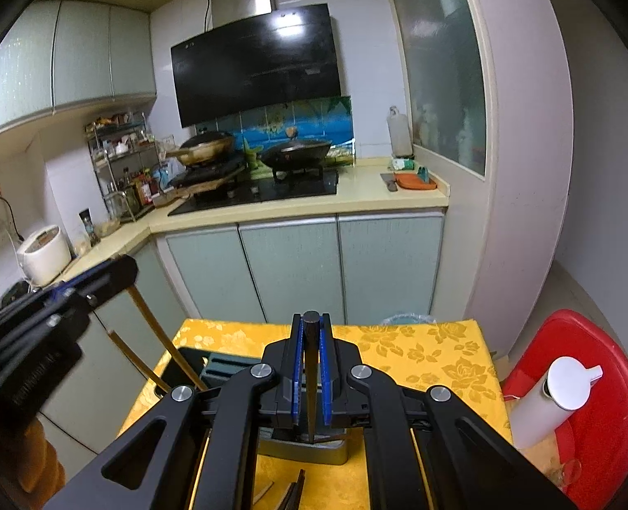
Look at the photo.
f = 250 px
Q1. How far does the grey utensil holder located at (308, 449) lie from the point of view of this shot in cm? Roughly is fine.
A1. In camera coordinates, the grey utensil holder located at (308, 449) has a depth of 21 centimetres.

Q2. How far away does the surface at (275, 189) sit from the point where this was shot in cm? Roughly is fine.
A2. The camera depth at the surface at (275, 189) is 102 centimetres.

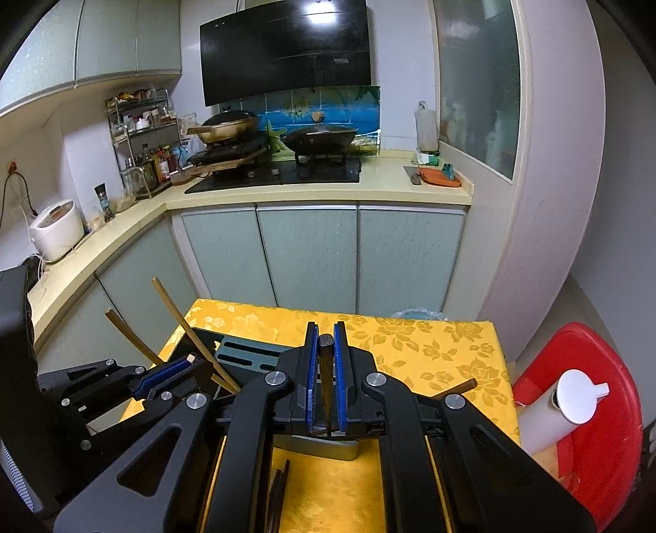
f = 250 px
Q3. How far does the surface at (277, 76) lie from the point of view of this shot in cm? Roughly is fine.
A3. In camera coordinates, the surface at (277, 76) has a depth of 91 centimetres.

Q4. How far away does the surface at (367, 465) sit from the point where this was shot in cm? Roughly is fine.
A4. The camera depth at the surface at (367, 465) is 25 centimetres.

